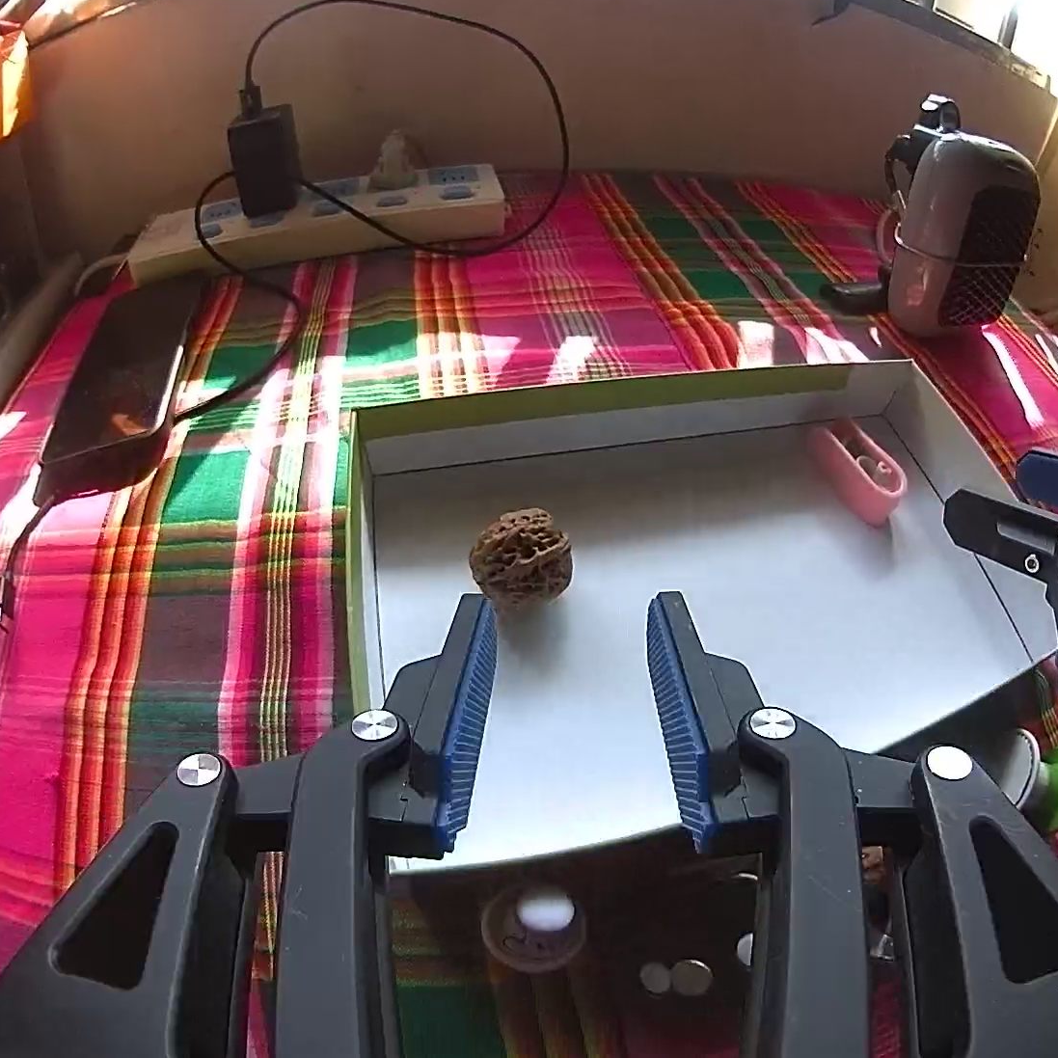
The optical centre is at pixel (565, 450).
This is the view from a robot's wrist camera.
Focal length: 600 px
What are the coordinates, in millimetres, of the power strip in a camera-centered frame with axes x right, y down, z forward?
(-71, -157, 336)
The camera defines the axes x right, y down, z forward. What's the position of the walnut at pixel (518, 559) relative to it in millimetres?
(-15, 29, 169)
